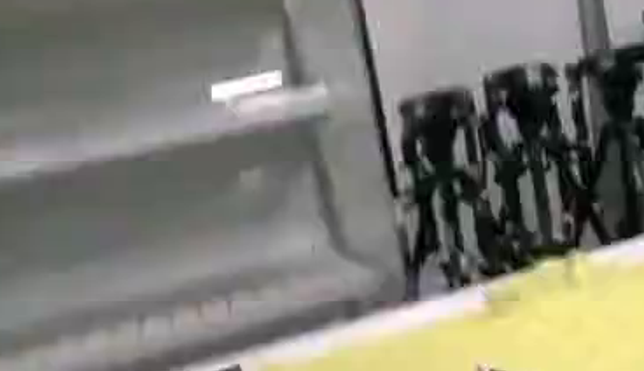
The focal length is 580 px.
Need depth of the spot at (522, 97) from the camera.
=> around 1.41 meters
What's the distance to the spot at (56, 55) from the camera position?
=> around 1.35 meters
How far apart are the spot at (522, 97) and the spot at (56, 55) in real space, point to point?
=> around 1.10 meters
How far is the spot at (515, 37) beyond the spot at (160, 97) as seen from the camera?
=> around 0.45 meters
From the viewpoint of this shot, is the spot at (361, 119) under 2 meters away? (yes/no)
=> yes
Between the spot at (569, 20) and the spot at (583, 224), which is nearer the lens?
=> the spot at (583, 224)
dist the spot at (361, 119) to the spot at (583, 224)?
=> around 0.80 meters
